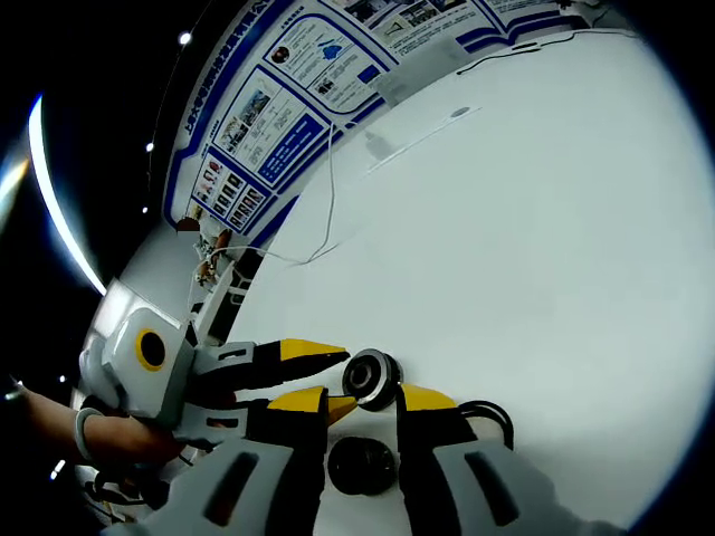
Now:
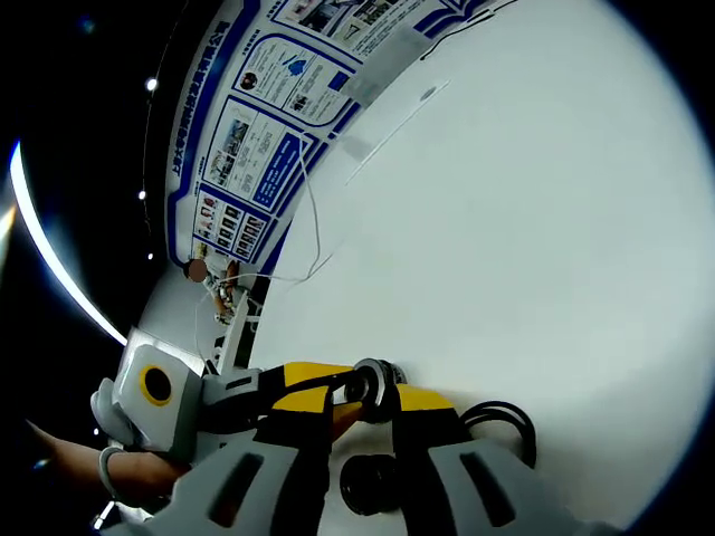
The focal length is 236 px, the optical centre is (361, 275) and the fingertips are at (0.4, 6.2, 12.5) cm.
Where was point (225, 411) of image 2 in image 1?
[215, 381]
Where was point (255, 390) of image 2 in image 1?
[249, 362]
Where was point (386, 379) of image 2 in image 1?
[389, 371]
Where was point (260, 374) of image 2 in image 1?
[255, 347]
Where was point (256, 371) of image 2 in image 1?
[251, 344]
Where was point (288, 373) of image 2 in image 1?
[284, 349]
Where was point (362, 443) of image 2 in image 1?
[353, 426]
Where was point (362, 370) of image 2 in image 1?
[365, 358]
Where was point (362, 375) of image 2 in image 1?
[365, 363]
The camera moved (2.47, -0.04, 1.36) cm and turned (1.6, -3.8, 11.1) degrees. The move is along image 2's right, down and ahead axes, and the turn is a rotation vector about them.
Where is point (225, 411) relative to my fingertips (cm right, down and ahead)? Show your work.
In image 1: (215, 381)
Lens distortion: too large to triangulate
Depth ≈ 13.3 cm
Right of the camera ≈ -10.2 cm
Down from the camera ≈ 10.1 cm
Offset = (right, down, depth) − fingertips = (-10.2, 10.1, 13.3) − (0.4, 6.2, 12.5) = (-10.6, 3.9, 0.8) cm
If I closed now, would that point be between the fingertips? no
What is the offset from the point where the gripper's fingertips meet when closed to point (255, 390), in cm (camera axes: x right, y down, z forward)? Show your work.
In image 1: (249, 362)
Lens distortion: too large to triangulate
Depth ≈ 13.8 cm
Right of the camera ≈ -7.4 cm
Down from the camera ≈ 7.9 cm
Offset = (right, down, depth) − fingertips = (-7.4, 7.9, 13.8) − (0.4, 6.2, 12.5) = (-7.8, 1.7, 1.3) cm
If I closed now, would that point be between the fingertips? no
